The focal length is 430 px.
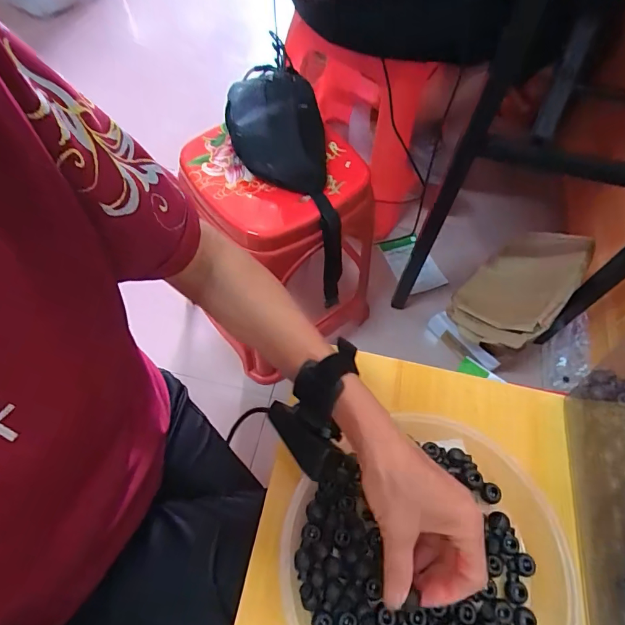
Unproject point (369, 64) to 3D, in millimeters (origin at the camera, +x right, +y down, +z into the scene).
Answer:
(107, -465, 812)

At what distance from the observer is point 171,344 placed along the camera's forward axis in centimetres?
94.7

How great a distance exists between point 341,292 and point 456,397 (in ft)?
1.245

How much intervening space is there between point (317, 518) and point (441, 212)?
2.515 ft

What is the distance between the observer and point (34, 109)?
0.208 meters

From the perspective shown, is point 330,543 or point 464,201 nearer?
point 330,543

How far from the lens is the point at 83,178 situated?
23.4 centimetres

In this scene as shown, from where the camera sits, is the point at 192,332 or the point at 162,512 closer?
the point at 162,512

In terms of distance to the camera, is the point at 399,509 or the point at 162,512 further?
the point at 162,512

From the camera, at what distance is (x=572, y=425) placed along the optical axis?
0.426 m

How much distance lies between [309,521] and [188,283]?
0.227 meters

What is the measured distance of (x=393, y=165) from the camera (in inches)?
42.81

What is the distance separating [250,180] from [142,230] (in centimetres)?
38.6

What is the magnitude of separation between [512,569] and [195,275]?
14.25 inches

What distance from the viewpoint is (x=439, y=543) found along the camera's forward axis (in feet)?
0.942

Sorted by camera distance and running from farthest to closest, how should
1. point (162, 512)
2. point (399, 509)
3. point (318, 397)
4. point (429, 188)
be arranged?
point (429, 188)
point (162, 512)
point (318, 397)
point (399, 509)

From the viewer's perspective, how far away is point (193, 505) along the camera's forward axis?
439 mm

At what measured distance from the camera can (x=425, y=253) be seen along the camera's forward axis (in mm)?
1062

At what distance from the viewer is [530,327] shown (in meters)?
0.824

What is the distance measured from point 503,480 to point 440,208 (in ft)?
2.278

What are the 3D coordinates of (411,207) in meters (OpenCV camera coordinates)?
(0.254, -0.271, 1.114)

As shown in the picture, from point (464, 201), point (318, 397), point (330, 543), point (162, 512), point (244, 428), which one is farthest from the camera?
point (464, 201)

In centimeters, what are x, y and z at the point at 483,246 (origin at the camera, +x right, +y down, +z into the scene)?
(49.0, -19.1, 124.3)
